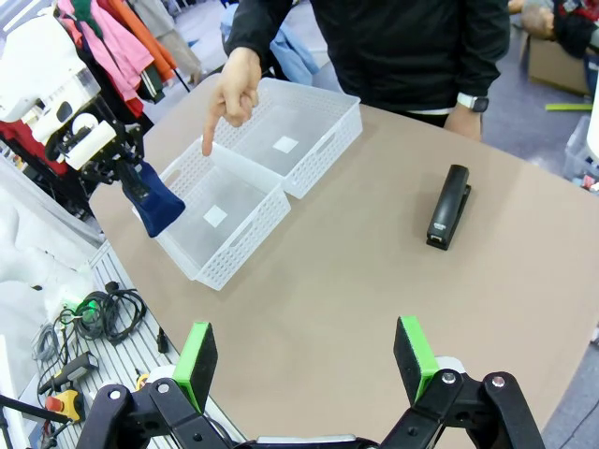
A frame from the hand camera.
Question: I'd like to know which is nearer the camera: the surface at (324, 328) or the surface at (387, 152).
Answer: The surface at (324, 328)

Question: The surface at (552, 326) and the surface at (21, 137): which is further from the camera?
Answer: The surface at (21, 137)

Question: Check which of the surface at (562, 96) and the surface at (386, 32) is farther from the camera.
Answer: The surface at (562, 96)

